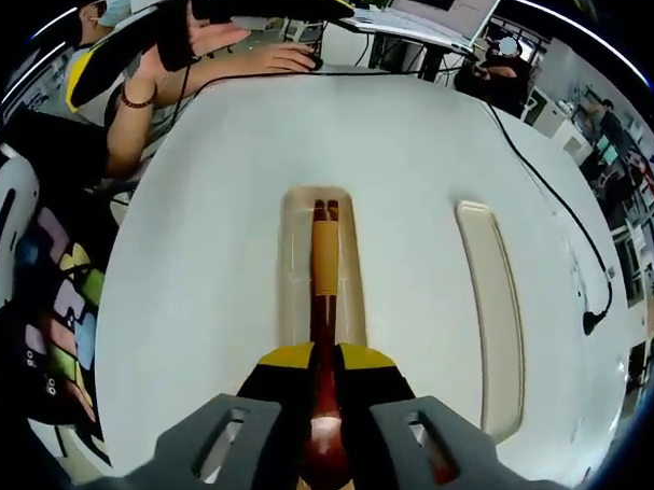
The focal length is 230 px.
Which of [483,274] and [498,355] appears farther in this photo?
[483,274]

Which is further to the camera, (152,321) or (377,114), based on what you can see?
(377,114)

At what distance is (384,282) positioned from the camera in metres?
0.161

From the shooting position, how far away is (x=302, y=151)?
0.216m

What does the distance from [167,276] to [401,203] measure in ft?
0.687

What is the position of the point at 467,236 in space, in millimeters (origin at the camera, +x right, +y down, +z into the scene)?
(132, -8, 185)

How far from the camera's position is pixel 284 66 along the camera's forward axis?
29.5 cm

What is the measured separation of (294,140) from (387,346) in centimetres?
21.3

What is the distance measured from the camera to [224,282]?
15.1cm

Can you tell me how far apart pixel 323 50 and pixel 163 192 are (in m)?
1.869

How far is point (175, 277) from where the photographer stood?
0.148 meters

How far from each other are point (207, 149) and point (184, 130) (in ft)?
0.233

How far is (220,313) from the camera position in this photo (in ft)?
0.462

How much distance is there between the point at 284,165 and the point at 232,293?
12.7cm

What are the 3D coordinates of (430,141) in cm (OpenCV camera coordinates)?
(13.3, -13.2, 24.9)

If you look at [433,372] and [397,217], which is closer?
[433,372]

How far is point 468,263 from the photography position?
0.175 m

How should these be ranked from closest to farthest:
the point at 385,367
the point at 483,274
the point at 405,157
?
the point at 385,367
the point at 483,274
the point at 405,157

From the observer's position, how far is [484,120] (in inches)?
12.68

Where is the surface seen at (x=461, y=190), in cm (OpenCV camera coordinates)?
(14.8, -6.0, 21.4)

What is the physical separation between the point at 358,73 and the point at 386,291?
39.0cm

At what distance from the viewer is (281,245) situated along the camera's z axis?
0.168m

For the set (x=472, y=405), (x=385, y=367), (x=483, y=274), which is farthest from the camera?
(x=483, y=274)
